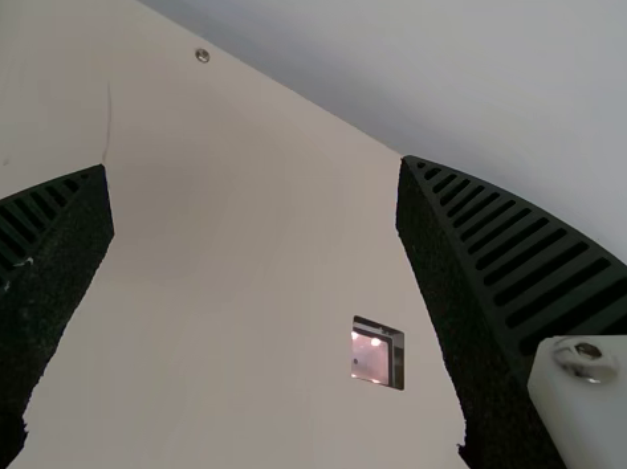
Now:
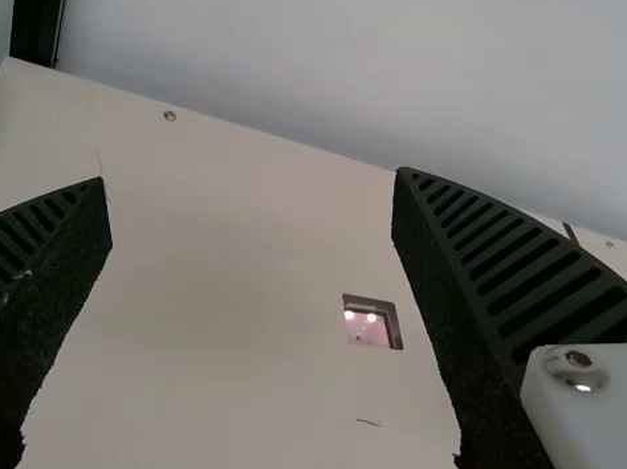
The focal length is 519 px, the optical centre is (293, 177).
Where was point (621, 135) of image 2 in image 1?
out of view
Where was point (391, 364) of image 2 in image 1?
[389, 406]
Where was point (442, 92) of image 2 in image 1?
[509, 102]
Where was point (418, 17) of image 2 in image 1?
[521, 16]
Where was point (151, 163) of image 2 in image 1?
[170, 115]
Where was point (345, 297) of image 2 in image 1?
[355, 319]
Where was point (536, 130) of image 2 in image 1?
[589, 166]
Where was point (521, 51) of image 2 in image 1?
[616, 83]
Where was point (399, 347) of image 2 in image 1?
[400, 385]
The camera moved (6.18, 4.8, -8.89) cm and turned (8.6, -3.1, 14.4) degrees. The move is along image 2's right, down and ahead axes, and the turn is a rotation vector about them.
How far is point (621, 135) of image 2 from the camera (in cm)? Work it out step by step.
Match in image 1: out of view, so can't triangulate
Depth by eye ≈ 70.2 cm
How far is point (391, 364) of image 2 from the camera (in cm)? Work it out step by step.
Match in image 1: (389, 406)
Lens distortion: small
Without the rotation = (389, 406) rotated by (-8.6, 3.1, -14.4) degrees = (497, 471)
Disparity in y = 471 − 364 = 107 px
Pixels from centre = 471 − 177 = 294 px
Depth = (focal length × move down − pixels from centre × move ahead) / disparity = (519 × 4.8 − 294 × (-8.89)) / 107 = (2491.2 − (-2613.66)) / 107 = 5104.86 / 107 = 47.7 cm
